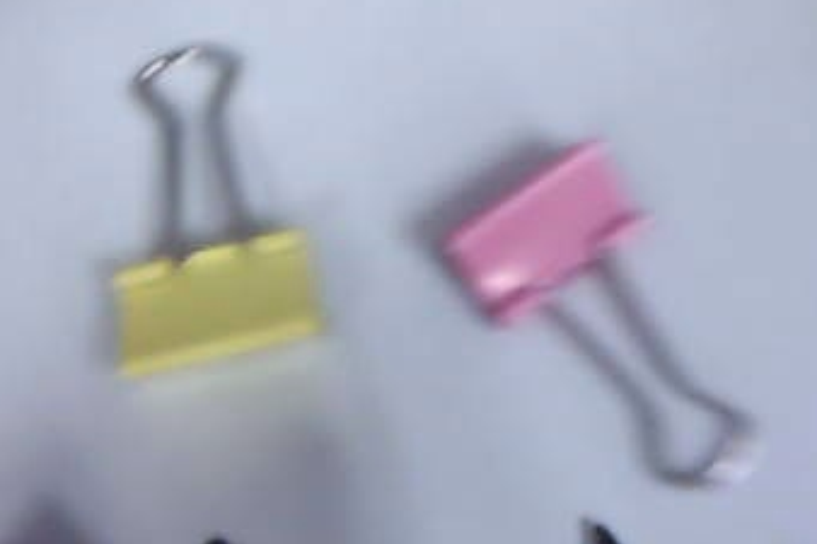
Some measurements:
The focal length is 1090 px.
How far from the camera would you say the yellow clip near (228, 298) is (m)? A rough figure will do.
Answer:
0.14 metres.
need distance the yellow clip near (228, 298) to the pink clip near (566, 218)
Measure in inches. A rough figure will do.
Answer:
2 inches.
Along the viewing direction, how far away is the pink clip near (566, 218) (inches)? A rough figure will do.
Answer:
6 inches.
